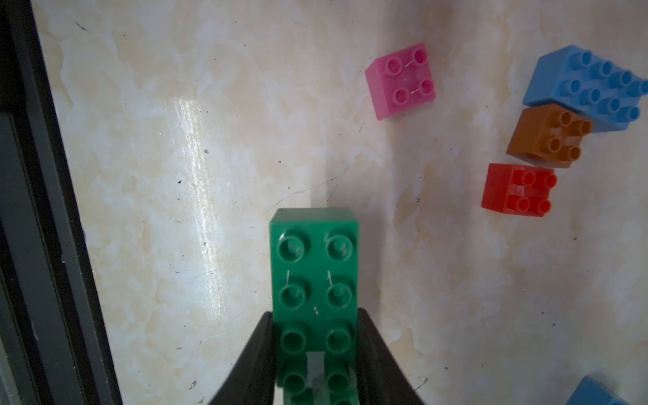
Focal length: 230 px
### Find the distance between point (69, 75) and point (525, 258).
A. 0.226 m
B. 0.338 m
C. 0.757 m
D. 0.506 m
B.

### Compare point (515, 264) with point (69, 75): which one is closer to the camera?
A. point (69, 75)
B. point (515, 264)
A.

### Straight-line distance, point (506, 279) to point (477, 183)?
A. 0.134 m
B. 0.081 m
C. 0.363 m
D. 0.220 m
B.

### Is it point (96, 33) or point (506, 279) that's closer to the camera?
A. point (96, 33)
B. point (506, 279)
A.

